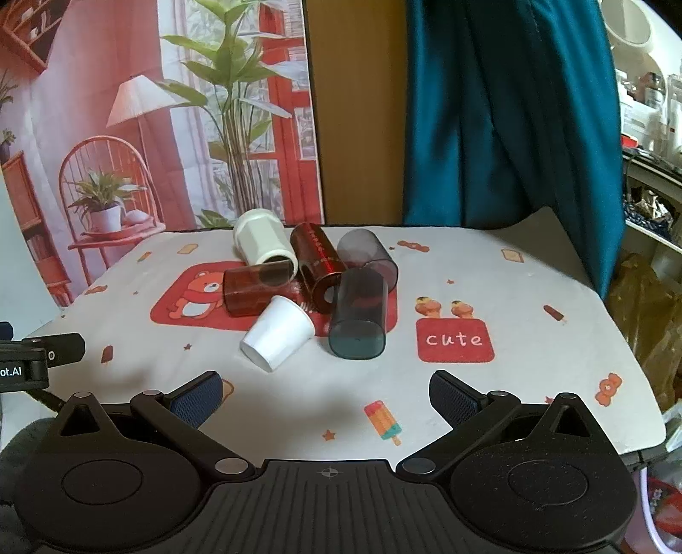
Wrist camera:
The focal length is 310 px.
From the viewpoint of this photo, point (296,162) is 79.4cm away.
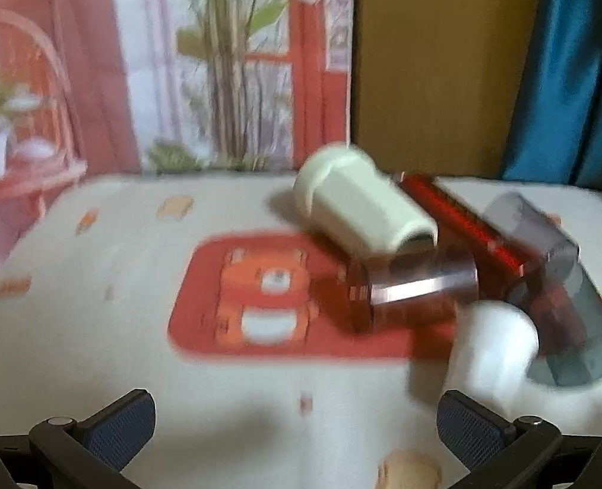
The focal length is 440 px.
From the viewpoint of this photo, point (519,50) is 52.8cm away.
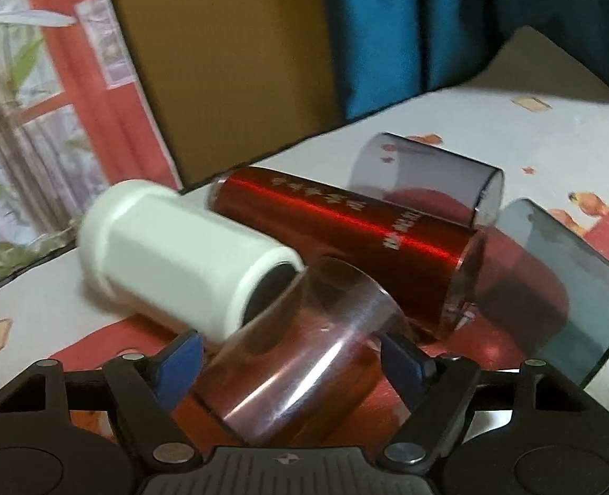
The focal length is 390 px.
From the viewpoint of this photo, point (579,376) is 14.0cm away.
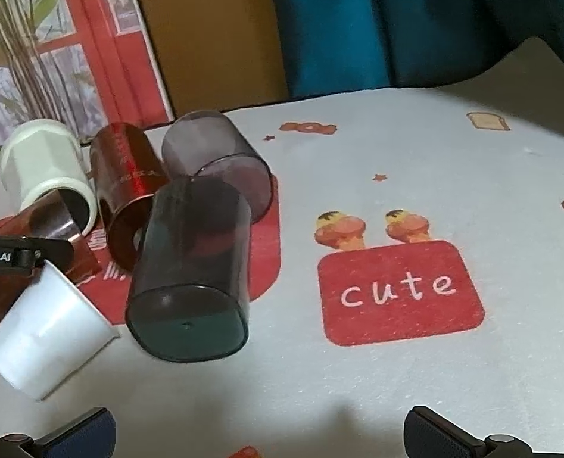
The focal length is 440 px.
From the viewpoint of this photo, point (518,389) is 19.0cm away.
